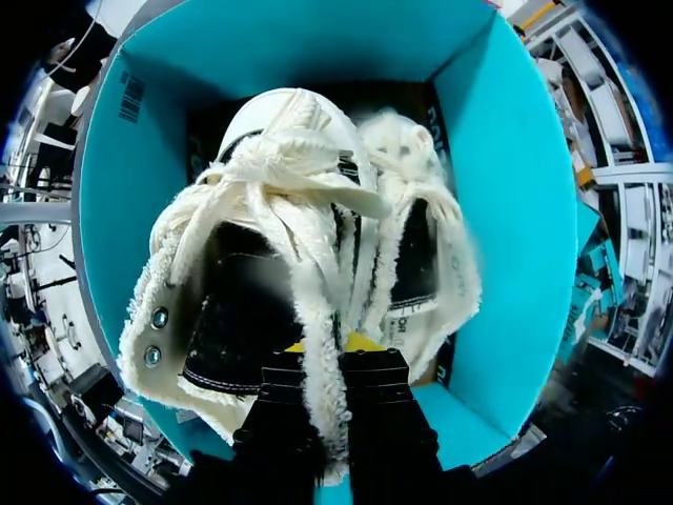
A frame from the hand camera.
[request] Check: the teal shoebox at pixel (494, 189) nearer than 40 centimetres to camera?
[reply] yes
[request] Of the surface at (188, 138) and the shoe at pixel (285, 242), which is a longer way from the camera?
[reply] the surface at (188, 138)
[request] Between the shoe at pixel (285, 242) and the teal shoebox at pixel (494, 189), how far is it?
[reply] 16.5 centimetres
[request] From the camera, how far is the surface at (314, 63)?
[reply] 15.1 centimetres
